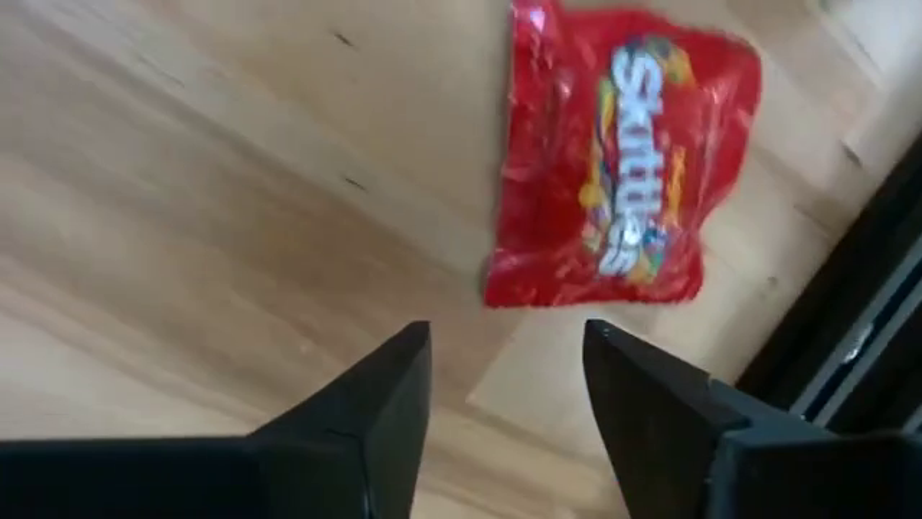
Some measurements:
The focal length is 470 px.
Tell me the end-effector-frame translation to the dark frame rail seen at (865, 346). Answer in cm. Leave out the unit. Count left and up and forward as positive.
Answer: -12.0, -2.6, +3.9
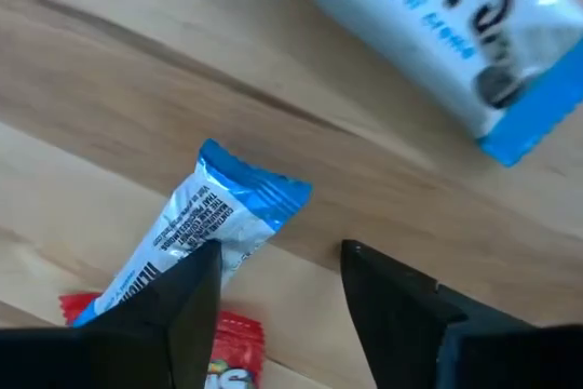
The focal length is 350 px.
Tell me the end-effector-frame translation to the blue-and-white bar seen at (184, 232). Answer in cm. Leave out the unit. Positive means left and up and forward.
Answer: +3.1, +1.0, -0.5
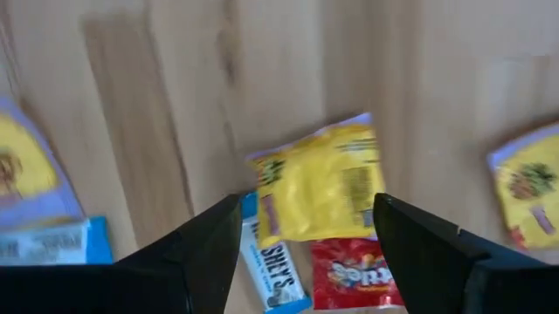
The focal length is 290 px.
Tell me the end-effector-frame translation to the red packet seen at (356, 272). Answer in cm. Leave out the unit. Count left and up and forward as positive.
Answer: -3.4, -7.4, +4.5
